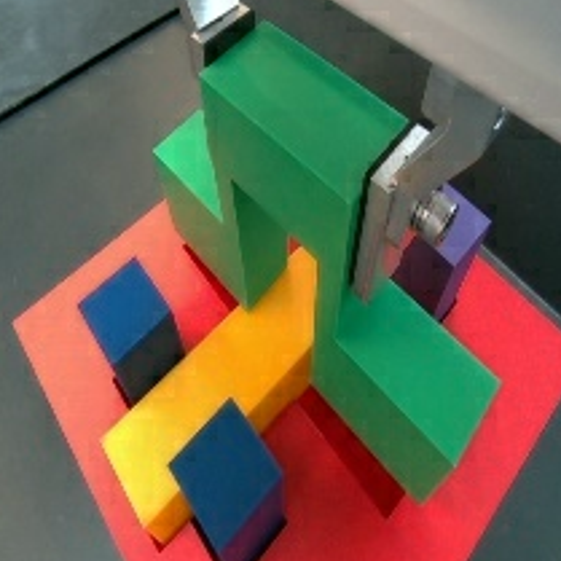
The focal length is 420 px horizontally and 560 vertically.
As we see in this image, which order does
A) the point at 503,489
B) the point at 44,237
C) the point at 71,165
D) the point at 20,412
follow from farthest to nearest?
the point at 71,165, the point at 44,237, the point at 20,412, the point at 503,489

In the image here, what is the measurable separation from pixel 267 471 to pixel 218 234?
8.0cm

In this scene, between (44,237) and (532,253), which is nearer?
(532,253)

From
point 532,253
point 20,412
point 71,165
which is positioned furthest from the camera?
point 71,165

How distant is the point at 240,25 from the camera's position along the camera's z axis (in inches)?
5.40

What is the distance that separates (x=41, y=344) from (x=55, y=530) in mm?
83

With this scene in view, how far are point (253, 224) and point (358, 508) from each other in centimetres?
11.1

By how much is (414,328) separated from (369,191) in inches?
2.34

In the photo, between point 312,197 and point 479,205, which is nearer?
point 312,197

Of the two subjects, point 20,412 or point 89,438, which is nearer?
point 89,438

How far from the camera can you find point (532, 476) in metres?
0.255

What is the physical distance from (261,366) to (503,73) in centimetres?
14.6

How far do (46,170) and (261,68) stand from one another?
306mm

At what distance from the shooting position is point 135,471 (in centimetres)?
17.4

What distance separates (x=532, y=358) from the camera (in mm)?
229

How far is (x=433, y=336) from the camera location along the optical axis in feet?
0.500

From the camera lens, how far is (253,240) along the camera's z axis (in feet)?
0.598

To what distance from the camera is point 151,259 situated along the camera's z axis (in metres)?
0.257

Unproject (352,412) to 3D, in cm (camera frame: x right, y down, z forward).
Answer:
(3.0, 4.0, 17.1)

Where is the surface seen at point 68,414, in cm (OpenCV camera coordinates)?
(-11.0, 5.2, 21.4)

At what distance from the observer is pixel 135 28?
17.31 inches

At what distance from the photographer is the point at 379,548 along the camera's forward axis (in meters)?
0.188

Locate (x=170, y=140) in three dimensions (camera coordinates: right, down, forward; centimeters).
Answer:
(-5.3, -5.0, 20.0)
